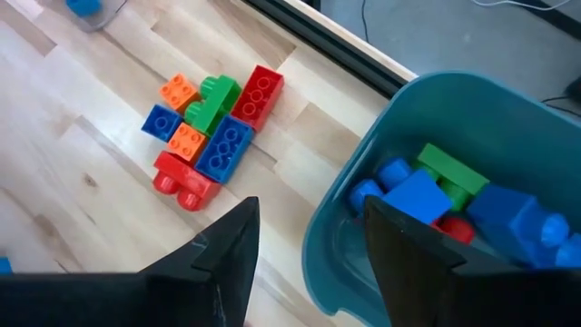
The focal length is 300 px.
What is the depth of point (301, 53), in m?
0.339
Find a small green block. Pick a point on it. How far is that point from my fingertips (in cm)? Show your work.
Where the fingertips would meet: pixel (318, 211), depth ≈ 10.9 cm
Small green block: pixel (434, 158), depth ≈ 26.7 cm
Ahead = object depth − fingertip depth = 26.7 − 10.9 = 15.8 cm
Right of the fingertips ≈ 12.2 cm
Down from the fingertips ≈ -2.1 cm
Total distance = √(ahead² + right² + down²) = √(15.8² + 12.2² + (-2.1)²) = 20.1 cm
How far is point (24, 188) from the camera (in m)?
0.333
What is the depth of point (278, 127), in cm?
32.4
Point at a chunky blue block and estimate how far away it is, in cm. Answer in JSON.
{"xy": [523, 230], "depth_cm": 22.0}
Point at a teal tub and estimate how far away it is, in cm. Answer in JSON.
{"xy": [457, 112], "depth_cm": 22.9}
